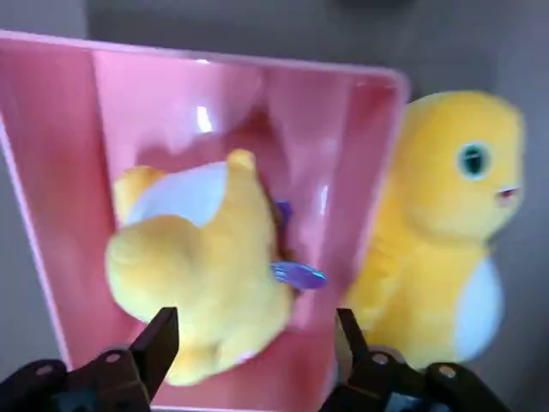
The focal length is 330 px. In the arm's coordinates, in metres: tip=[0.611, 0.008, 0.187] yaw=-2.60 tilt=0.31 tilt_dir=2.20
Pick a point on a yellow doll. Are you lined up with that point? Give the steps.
Yellow doll: pixel (191, 248)
Spot straight below the gripper: (263, 214)
Offset right in the image ≈ -0.045 m
Offset up in the image ≈ -0.002 m
Image right, in the arm's axes = (cos(yaw), sin(yaw)) = (cos(-2.60), sin(-2.60)) = (-0.857, -0.516)
Image up, in the arm's axes = (-sin(yaw), cos(yaw)) = (0.516, -0.857)
Move = offset right · image right + offset up · image up = -0.045 · (-0.857, -0.516) + (-0.002) · (0.516, -0.857) = (0.038, 0.025) m
Goal = tip + move = (0.611, 0.008) + (0.038, 0.025) = (0.649, 0.033) m
Length of the move = √(0.038² + 0.025²) = 0.045 m
Lined up (within 0.02 m)? 0.045 ≥ 0.02, so no
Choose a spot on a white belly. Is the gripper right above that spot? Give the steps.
White belly: pixel (479, 313)
Spot straight below the gripper: (263, 214)
Offset right in the image ≈ 0.160 m
Offset up in the image ≈ -0.064 m
Image right, in the arm's axes = (cos(yaw), sin(yaw)) = (cos(-2.60), sin(-2.60)) = (-0.857, -0.516)
Image up, in the arm's axes = (-sin(yaw), cos(yaw)) = (0.516, -0.857)
Move = offset right · image right + offset up · image up = 0.160 · (-0.857, -0.516) + (-0.064) · (0.516, -0.857) = (-0.170, -0.028) m
Goal = tip + move = (0.611, 0.008) + (-0.170, -0.028) = (0.441, -0.020) m
Length of the move = √((-0.170)² + (-0.028)²) = 0.172 m
Lined up (within 0.02 m)? 0.172 ≥ 0.02, so no
